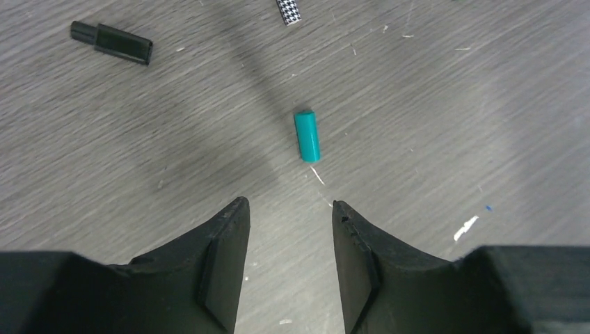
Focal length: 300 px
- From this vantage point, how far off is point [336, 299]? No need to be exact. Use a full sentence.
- The distance between the lens and point [336, 299] is 0.23 meters.
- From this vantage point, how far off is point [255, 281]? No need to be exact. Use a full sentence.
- The distance between the lens and point [255, 281] is 0.21 meters.
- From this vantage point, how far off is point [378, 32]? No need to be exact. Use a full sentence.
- The distance between the lens and point [378, 32] is 0.19 meters.
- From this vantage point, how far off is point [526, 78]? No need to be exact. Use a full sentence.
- The distance between the lens and point [526, 78] is 0.24 meters.
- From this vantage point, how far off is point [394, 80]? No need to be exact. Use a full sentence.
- The distance between the lens and point [394, 80] is 0.20 meters.
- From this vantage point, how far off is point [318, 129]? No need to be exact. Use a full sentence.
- The distance between the lens and point [318, 129] is 0.19 meters.
